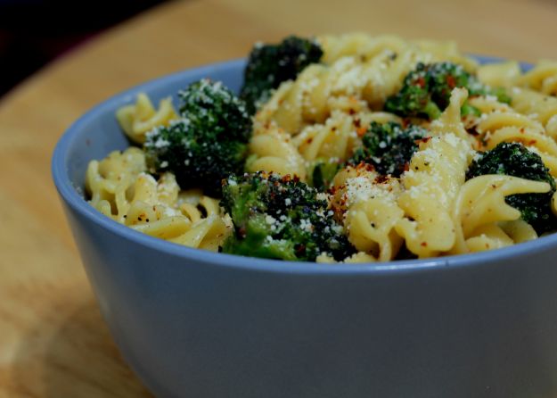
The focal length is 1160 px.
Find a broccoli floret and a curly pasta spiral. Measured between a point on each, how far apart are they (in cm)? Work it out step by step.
Broccoli floret: at (281, 219), depth ≈ 28.8 cm
Curly pasta spiral: at (153, 203), depth ≈ 32.5 cm
Gap in the image plane ≈ 3.6 cm
Depth gap = 32.5 - 28.8 = 3.7 cm
Straight-line distance = √(gap in the image plane² + depth gap²) = √(3.6² + 3.7²) = 5.2 cm
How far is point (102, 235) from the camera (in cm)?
28.7
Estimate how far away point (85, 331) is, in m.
0.36
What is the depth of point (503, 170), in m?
0.30
